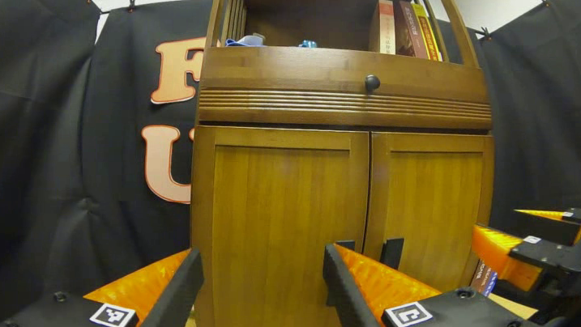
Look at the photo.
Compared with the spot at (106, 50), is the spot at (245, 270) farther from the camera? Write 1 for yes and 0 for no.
0

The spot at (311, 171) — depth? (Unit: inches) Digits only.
15.7

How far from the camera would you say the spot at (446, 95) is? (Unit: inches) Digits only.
15.9

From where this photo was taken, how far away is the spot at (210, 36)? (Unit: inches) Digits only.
15.8

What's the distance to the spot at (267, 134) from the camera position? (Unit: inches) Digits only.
15.3

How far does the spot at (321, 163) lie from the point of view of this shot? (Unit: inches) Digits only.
15.7

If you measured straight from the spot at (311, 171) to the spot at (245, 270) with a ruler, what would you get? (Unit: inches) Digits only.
8.6

